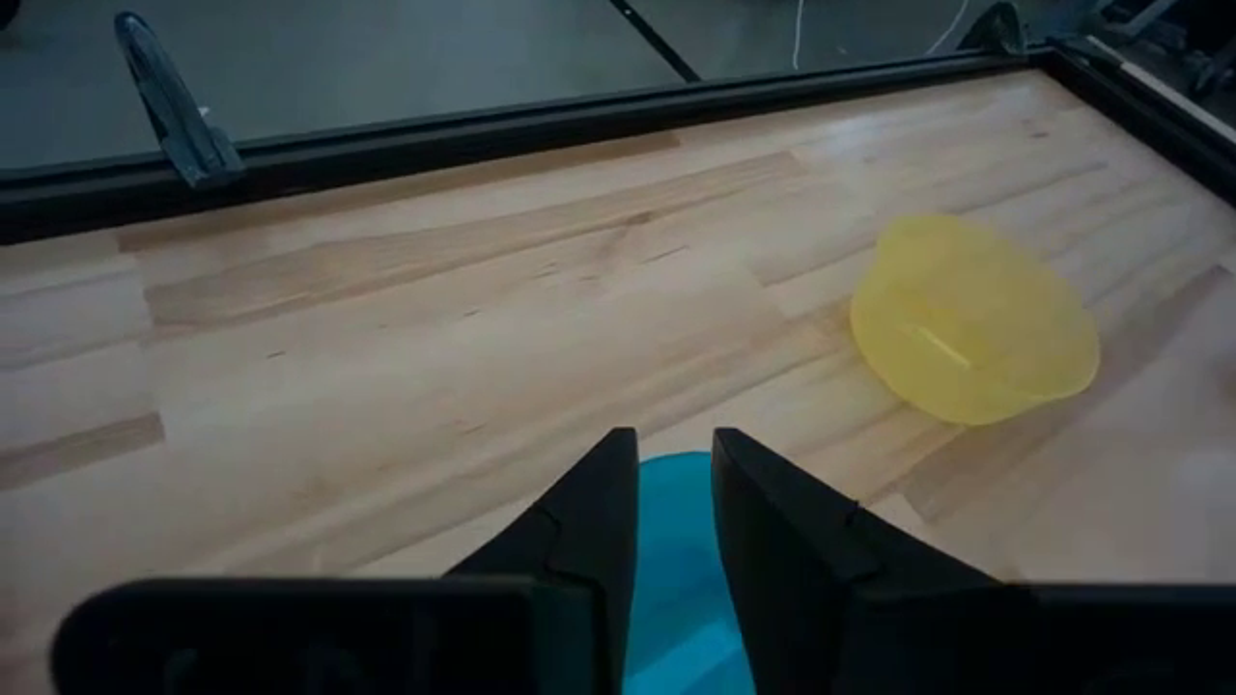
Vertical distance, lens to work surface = 0.225 m
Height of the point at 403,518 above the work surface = 0.000 m
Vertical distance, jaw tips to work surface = 0.131 m
